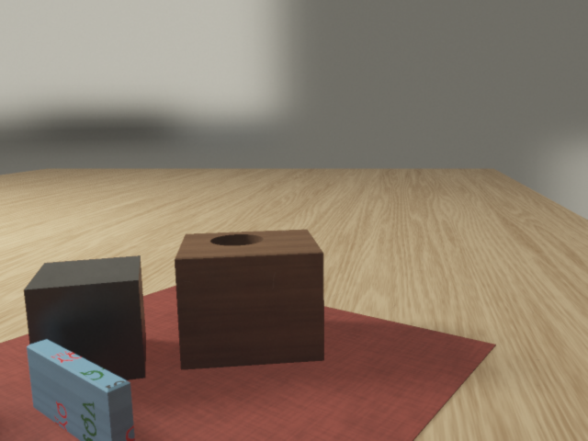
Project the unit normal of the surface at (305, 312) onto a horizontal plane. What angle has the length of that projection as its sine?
90°
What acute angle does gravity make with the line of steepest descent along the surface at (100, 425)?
0°
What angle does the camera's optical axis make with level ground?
10°
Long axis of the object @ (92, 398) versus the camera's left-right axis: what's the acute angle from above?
40°
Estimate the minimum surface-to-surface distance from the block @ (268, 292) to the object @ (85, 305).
16 millimeters
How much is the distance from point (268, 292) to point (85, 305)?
78 millimeters
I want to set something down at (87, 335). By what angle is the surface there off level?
90°
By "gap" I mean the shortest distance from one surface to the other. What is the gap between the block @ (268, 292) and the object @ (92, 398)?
50 millimeters
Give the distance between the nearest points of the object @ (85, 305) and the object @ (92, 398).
10 millimeters
